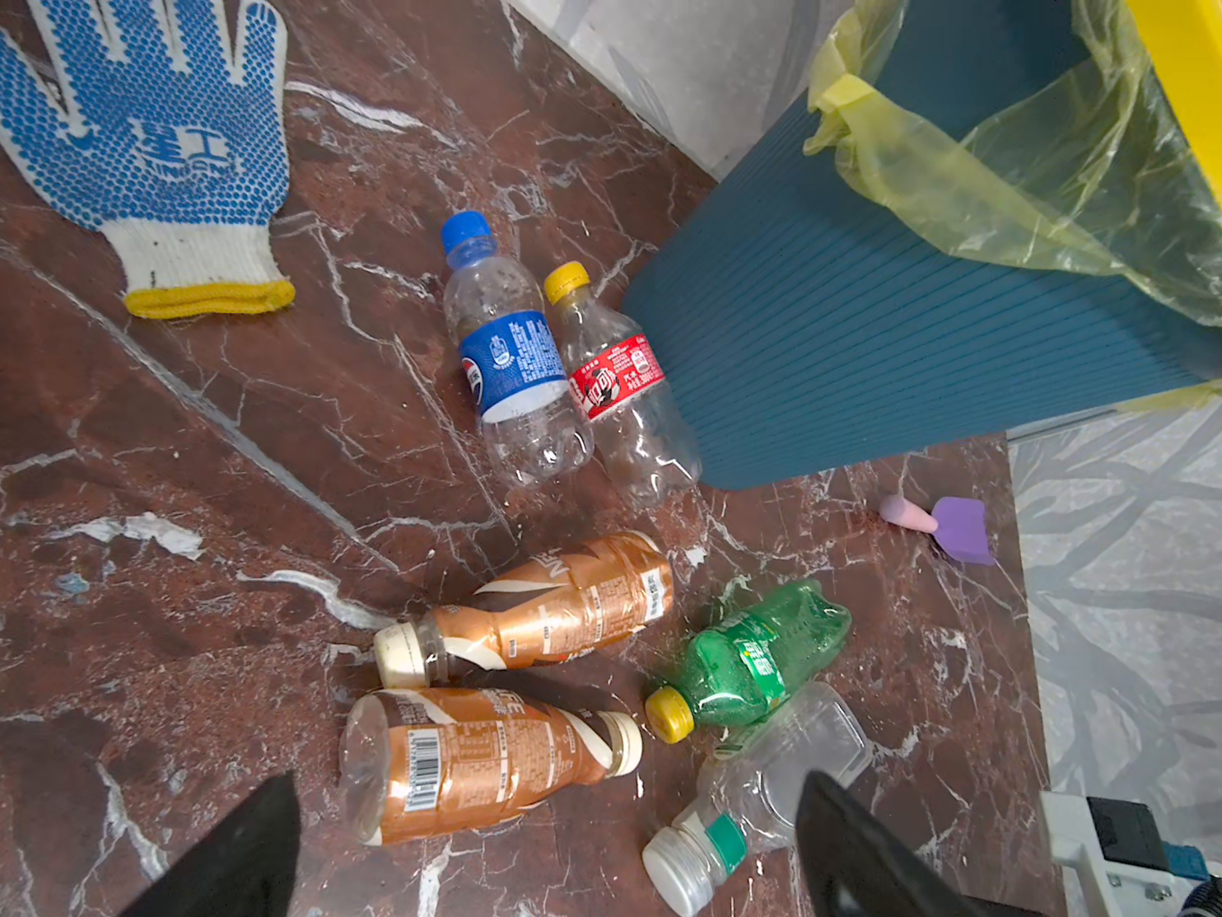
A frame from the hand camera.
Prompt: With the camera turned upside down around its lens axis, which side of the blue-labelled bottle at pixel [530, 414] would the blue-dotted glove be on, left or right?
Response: right

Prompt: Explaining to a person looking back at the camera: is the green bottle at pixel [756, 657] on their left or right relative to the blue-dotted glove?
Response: left

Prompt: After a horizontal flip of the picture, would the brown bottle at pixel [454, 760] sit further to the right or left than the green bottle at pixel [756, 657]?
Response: right

